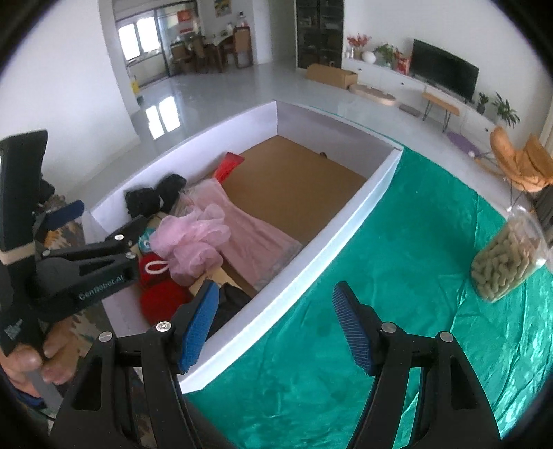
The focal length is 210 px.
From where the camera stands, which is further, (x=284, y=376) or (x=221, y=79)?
(x=221, y=79)

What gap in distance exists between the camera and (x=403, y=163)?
1.376 feet

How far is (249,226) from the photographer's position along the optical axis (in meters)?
0.314

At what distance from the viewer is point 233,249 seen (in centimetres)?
29.4

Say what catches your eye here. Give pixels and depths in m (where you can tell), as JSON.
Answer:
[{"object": "pouf", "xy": [193, 238]}, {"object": "green cloth", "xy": [397, 276], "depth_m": 0.265}]

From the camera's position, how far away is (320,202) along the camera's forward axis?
0.345 metres

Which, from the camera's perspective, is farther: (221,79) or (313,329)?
(221,79)

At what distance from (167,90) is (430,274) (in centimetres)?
386.1

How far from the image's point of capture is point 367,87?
7.093ft

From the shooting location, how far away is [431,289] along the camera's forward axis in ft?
0.809

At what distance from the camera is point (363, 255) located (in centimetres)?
29.0

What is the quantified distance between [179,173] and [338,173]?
28.1cm

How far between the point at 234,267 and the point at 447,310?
12.82 inches

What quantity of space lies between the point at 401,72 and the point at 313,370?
2986 mm

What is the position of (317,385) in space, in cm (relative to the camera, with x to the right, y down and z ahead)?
(4.8, 17.9, 19.1)

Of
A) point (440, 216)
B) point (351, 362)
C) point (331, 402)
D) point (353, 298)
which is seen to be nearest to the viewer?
point (353, 298)

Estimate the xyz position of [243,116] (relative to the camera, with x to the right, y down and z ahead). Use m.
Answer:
(-0.058, -0.208, 0.356)

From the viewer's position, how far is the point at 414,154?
0.444 metres
